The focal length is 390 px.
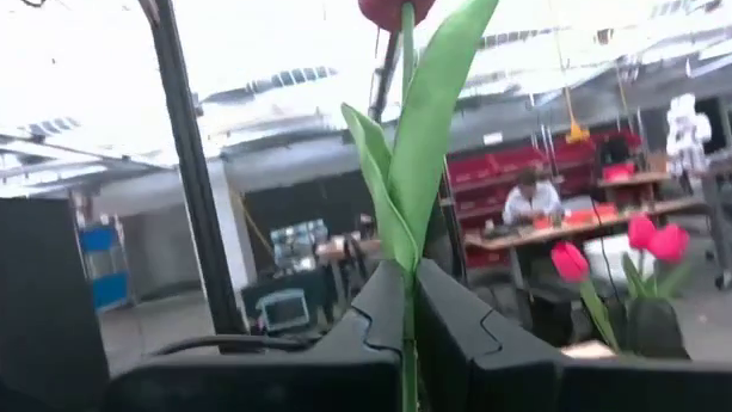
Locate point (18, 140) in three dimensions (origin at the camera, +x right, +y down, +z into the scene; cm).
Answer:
(-331.2, -62.5, 371.1)

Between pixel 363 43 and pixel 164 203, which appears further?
pixel 164 203

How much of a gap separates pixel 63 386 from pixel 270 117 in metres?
2.912

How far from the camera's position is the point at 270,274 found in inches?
110.69

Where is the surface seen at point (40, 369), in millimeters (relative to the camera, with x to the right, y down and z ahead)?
(-1814, 911, 2157)

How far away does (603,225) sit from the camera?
2.963m

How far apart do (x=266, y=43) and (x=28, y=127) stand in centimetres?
243.0

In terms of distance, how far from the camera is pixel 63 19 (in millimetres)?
2813

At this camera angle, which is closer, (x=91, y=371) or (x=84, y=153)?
(x=91, y=371)

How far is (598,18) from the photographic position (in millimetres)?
3975

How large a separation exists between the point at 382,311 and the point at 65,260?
313.8cm

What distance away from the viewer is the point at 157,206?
4.131 meters

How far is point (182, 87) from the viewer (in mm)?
676

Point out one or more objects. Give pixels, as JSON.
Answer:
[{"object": "leaf", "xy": [430, 123]}]

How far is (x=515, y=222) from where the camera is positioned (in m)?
3.467

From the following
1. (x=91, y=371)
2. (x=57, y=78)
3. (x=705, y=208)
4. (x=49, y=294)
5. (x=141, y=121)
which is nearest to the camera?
(x=49, y=294)

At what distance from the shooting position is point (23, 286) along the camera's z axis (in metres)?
2.164

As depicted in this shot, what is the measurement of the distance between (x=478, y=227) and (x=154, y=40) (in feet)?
12.673
